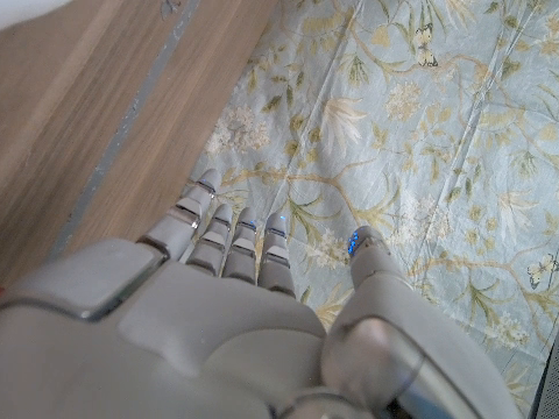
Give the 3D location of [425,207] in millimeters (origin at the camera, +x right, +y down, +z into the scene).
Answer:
(314, -2, 581)

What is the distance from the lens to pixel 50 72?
0.481ft

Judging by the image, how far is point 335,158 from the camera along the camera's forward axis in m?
0.54

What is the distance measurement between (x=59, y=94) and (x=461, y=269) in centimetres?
71.9

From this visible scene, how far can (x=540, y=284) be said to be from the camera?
62.5 centimetres

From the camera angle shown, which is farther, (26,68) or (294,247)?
(294,247)

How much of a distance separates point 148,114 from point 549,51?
873 millimetres

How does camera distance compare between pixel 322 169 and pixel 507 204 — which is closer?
pixel 322 169

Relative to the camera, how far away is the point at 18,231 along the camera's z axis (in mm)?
167

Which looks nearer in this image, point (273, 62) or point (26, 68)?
point (26, 68)

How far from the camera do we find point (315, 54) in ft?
1.77

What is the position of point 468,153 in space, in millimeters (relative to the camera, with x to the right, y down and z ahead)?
(417, -114, 605)

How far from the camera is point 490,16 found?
621 mm

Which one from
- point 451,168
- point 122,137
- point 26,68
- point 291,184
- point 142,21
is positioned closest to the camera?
point 26,68

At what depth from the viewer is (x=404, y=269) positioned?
0.56m

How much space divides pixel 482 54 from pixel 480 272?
0.45m

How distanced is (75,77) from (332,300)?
1.680 feet

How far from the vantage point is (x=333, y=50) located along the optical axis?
0.54 metres

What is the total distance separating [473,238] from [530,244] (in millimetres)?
144

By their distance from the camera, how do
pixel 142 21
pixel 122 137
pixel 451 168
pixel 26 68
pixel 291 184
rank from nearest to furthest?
pixel 26 68 < pixel 142 21 < pixel 122 137 < pixel 291 184 < pixel 451 168

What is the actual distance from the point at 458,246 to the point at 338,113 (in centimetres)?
37.9

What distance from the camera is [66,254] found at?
22.8cm

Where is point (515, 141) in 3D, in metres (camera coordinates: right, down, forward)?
(0.529, -0.141, 0.623)
